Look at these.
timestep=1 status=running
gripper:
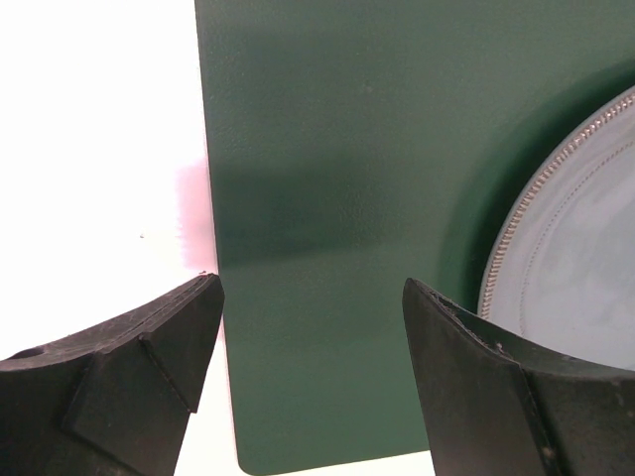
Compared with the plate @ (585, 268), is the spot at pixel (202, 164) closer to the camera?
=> yes
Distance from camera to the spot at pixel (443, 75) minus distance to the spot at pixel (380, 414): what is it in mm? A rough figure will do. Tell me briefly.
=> Around -69mm, I think.
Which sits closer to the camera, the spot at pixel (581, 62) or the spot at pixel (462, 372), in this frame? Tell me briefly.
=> The spot at pixel (462, 372), by the look of it.
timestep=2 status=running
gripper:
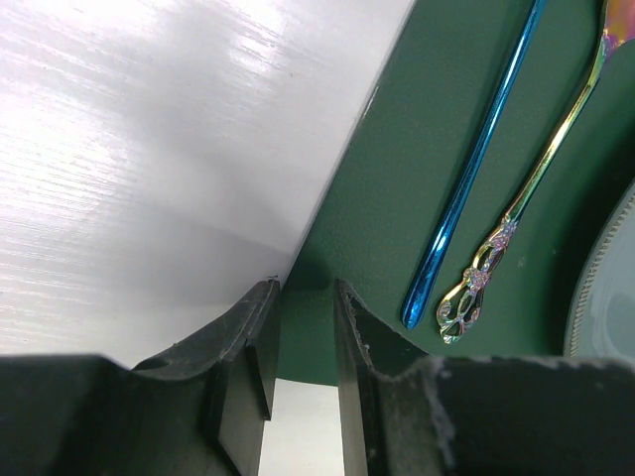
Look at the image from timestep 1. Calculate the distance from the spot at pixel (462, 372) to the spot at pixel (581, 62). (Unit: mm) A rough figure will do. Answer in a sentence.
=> They're about 166mm apart.
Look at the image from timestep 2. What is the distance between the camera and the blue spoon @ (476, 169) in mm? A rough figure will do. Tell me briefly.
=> Around 152mm.
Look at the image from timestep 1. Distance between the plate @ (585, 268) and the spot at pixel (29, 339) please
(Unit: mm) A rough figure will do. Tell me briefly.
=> Looks like 285mm.
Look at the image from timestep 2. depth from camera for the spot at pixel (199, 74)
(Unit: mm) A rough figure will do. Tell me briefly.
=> Roughly 113mm from the viewpoint.
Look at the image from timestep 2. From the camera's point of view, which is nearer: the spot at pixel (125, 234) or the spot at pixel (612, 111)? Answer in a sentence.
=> The nearer one is the spot at pixel (125, 234).
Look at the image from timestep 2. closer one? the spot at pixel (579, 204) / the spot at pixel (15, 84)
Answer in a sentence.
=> The spot at pixel (15, 84) is in front.
